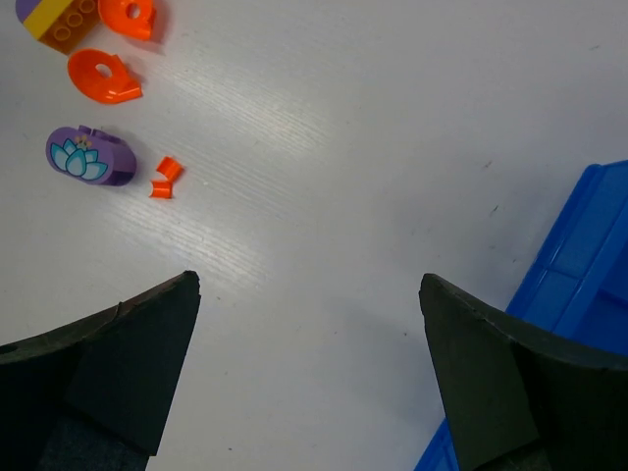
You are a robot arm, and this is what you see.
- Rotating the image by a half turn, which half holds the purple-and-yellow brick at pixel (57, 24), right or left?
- right
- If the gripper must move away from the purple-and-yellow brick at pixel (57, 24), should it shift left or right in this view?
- right
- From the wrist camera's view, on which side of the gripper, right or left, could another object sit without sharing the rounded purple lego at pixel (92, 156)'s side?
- right
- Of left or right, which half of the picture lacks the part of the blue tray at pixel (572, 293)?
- left
